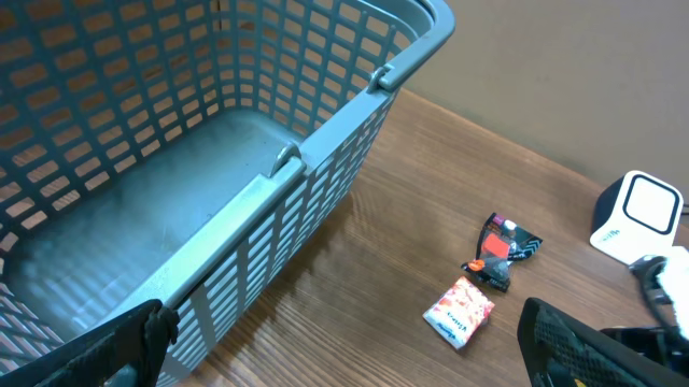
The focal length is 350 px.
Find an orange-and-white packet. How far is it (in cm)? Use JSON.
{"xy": [458, 313], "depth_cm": 40.7}
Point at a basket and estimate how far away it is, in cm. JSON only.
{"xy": [195, 109], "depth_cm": 48.8}
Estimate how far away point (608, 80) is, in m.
0.550
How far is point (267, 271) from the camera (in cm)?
31.4
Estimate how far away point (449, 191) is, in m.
0.565
